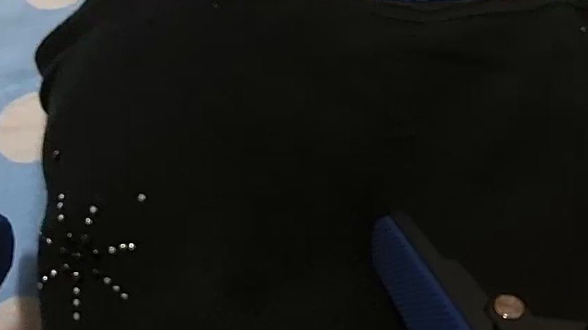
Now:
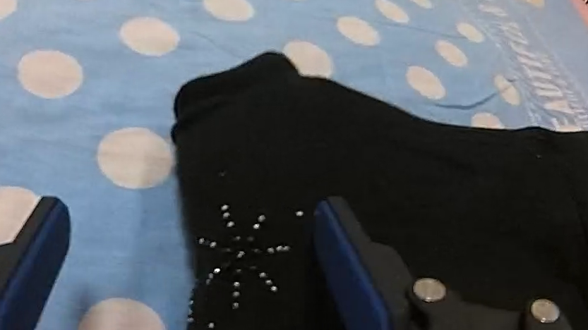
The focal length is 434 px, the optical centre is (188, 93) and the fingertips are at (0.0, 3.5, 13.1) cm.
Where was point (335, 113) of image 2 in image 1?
[239, 22]
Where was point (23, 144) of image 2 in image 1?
out of view
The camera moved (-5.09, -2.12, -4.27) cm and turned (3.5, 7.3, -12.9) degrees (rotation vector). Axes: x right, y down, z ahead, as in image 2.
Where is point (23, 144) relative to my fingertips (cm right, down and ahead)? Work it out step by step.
In image 1: out of view, so can't triangulate
Depth ≈ 16.8 cm
Right of the camera ≈ -6.8 cm
Down from the camera ≈ 2.1 cm
From the fingertips = (right, down, depth) - fingertips = (-6.8, 2.1, 16.8) - (0.0, 3.5, 13.1) = (-6.8, -1.4, 3.7) cm
Between the fingers? no
